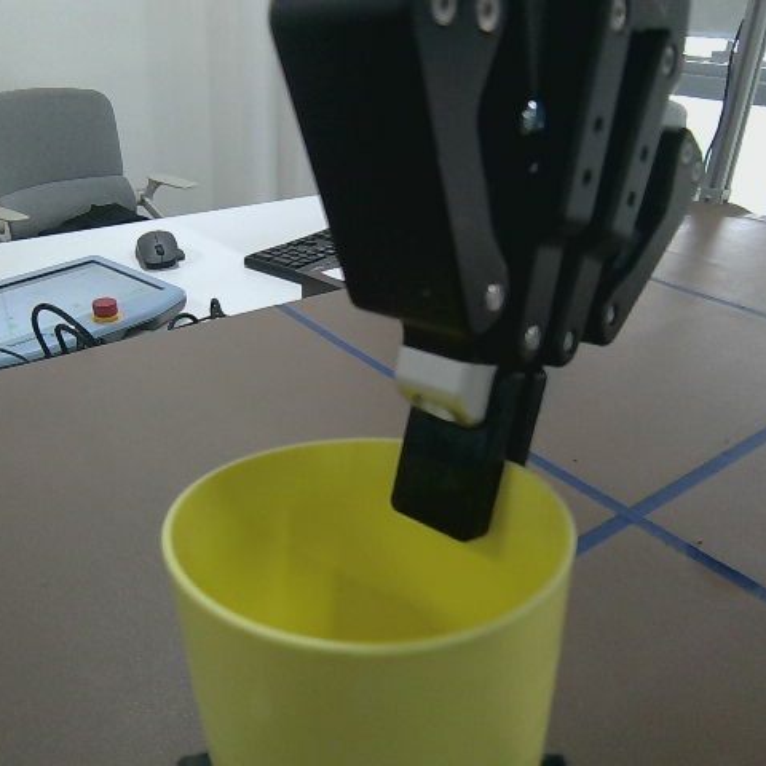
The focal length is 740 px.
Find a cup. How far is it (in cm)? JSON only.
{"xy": [393, 621], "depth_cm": 17.8}
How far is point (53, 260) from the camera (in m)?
1.08
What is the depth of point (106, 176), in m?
2.06
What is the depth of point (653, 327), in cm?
70.6
